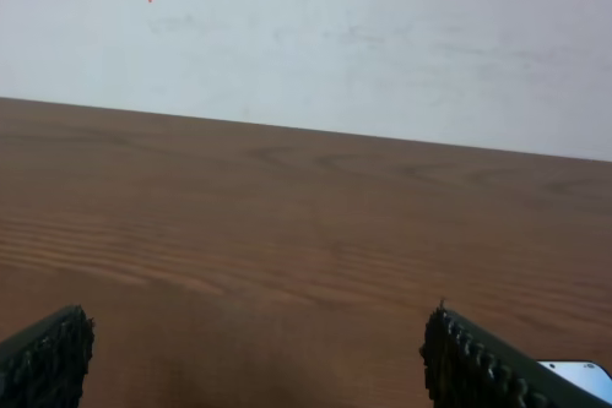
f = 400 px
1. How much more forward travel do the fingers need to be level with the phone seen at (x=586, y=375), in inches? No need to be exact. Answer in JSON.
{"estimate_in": 5}
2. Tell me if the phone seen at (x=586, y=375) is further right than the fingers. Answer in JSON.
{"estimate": true}
